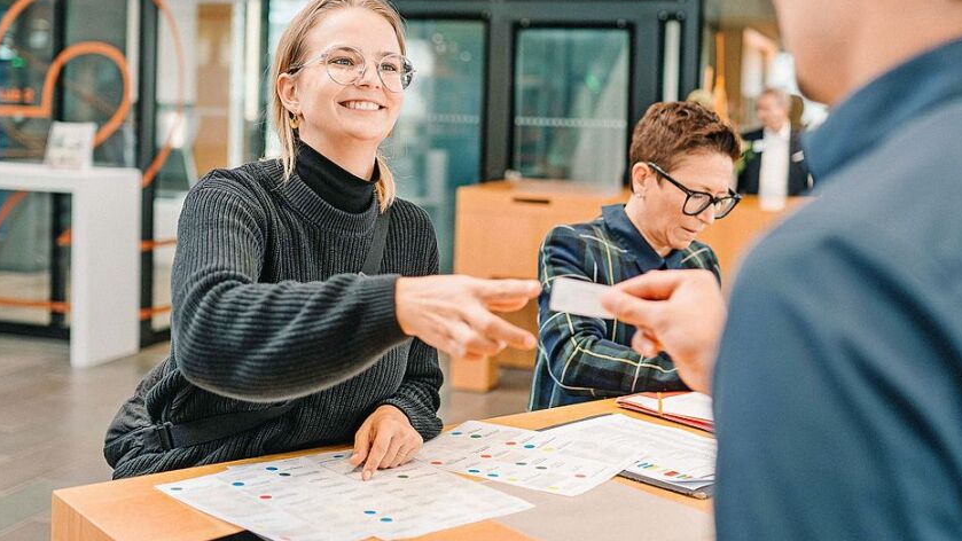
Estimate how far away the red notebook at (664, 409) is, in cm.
241.0
